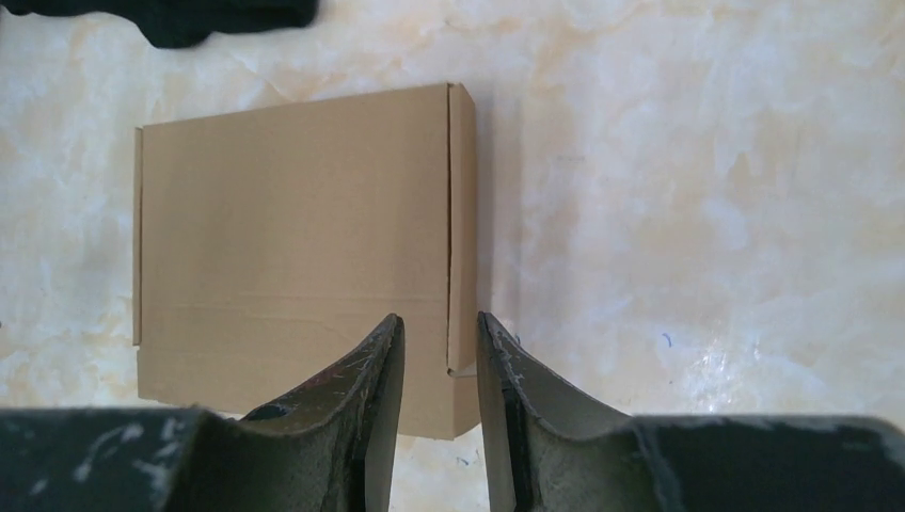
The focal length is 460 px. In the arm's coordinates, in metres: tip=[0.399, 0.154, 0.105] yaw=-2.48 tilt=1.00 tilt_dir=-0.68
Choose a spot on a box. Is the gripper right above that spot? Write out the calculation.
Box: pixel (306, 216)
Spot straight below the gripper: (500, 315)
Offset right in the image: about -0.091 m
Offset up in the image: about 0.049 m
Image right, in the arm's axes = (cos(yaw), sin(yaw)) = (cos(-2.48), sin(-2.48)) = (-0.789, -0.614)
Image up, in the arm's axes = (-sin(yaw), cos(yaw)) = (0.614, -0.789)
Move = offset right * image right + offset up * image up = -0.091 * (-0.789, -0.614) + 0.049 * (0.614, -0.789) = (0.102, 0.017) m
New position = tip + move = (0.399, 0.154) + (0.102, 0.017) = (0.501, 0.171) m
Distance to move = sqrt(0.102^2 + 0.017^2) = 0.103 m
Lined up (within 0.02 m)? 0.103 >= 0.02, so no
